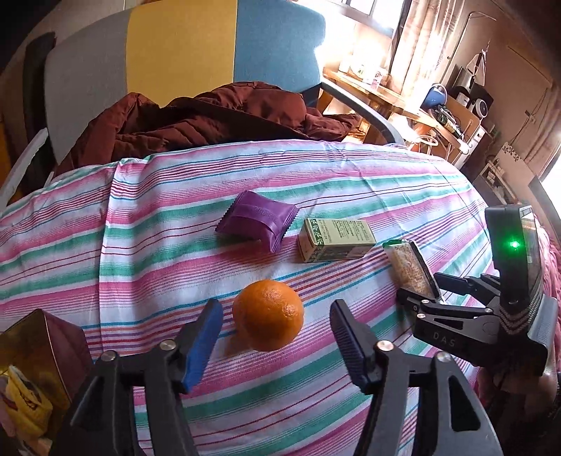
In terms of distance to the camera, which is greater: the spot at (347, 397) or the spot at (98, 221)? -> The spot at (98, 221).
checking depth order, the spot at (417, 335) or the spot at (351, 328) nearer the camera? -> That's the spot at (351, 328).
does the spot at (182, 218) exceed 0.4 metres in distance from the camera -> no
What's the straight distance from the spot at (351, 328) over to the spot at (418, 324)? Roughly is fine. -> I get 0.10 metres.
depth from camera for the spot at (438, 316)
Roughly is fine. -> Around 0.13 metres.
From where this photo was taken, how far away is the spot at (418, 324)? Roughly is fine. -> Estimated at 0.13 metres.
Work out how far the spot at (438, 316) is from the spot at (417, 335). Roughly is fine. -> Best guess: 0.02 metres.
